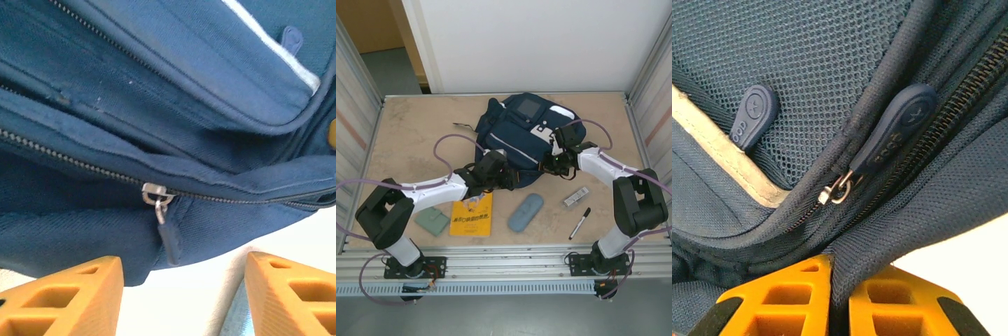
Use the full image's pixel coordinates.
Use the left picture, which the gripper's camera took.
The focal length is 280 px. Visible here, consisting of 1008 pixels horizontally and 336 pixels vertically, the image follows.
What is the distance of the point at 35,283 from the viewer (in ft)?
0.24

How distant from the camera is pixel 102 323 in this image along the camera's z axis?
0.07 m

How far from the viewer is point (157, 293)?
0.17 m

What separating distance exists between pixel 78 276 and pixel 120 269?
0.76 inches

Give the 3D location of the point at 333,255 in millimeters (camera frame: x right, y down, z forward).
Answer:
(147, 77, 235)

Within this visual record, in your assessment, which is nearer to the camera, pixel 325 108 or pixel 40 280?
pixel 40 280

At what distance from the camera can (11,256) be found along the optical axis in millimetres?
93

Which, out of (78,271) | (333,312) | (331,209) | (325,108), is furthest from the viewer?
(331,209)

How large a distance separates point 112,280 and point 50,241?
0.092 feet

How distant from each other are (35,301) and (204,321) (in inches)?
5.49

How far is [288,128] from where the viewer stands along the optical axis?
0.13 metres

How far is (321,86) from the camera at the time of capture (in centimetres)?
13.5

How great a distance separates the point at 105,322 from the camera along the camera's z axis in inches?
3.04

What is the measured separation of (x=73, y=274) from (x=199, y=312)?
0.13 meters

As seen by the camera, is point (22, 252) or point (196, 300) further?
point (196, 300)

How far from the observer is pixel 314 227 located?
22.9 centimetres

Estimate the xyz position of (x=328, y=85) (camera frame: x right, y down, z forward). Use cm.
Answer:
(8.2, -4.2, 13.5)

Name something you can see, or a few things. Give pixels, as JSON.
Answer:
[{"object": "metal zip slider", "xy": [155, 194]}]
